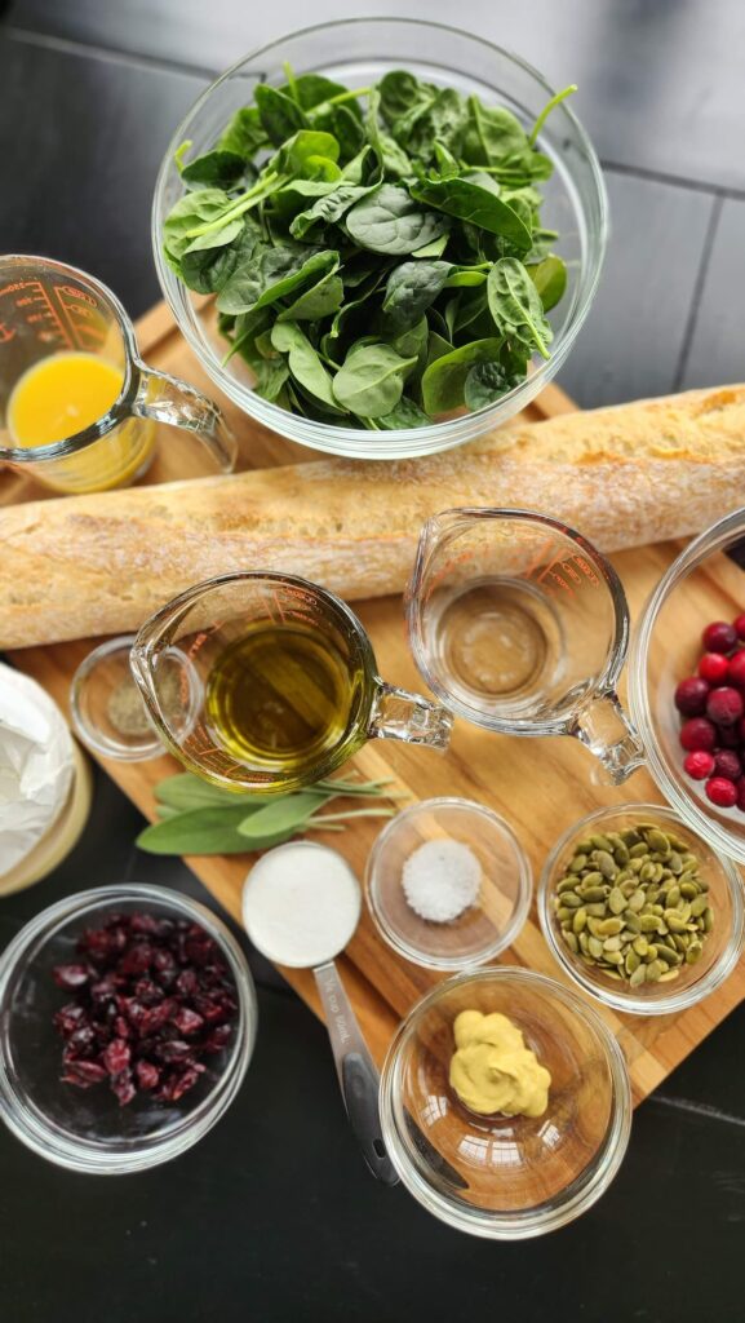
From the viewpoint of this shot, is the glass bowl rim at x=397, y=436 under 1000 mm away? Return a boolean. true
For this image, determine the depth of the small glass bowl of salt at x=447, y=884. Answer in millimeters. No need to be exact. Just the number. 711
Am I right that the glass bowl of spinach at x=378, y=233 is closer to the camera than the clear glass bowl at x=359, y=70, or not? Return a boolean. true
Tell me the distance from the viewpoint to the metal measuring spoon. Answer in millimeters. No need to be exact. Just the number. 705
The small bowl with mustard at x=504, y=1104 — depth, in millimeters? No need to be exact. Just the number. 681
Does the camera see the surface at x=29, y=125 from a shorter distance than the surface at x=351, y=133? Return a boolean. false
How far is it from the small bowl with mustard at x=504, y=1104 over to the clear glass bowl at x=359, y=70, in millimeters? No need to be exact. Just the number. 496
